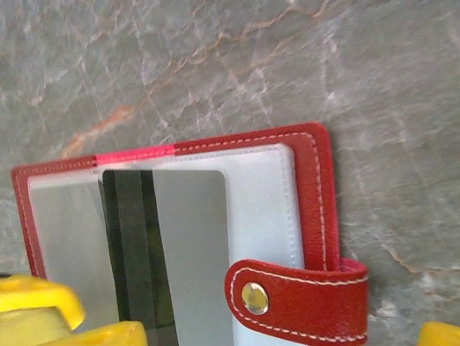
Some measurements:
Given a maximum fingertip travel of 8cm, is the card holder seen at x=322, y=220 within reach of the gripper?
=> yes
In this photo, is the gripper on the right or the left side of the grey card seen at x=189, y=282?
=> right
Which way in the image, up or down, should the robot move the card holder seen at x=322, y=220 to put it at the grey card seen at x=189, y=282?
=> down
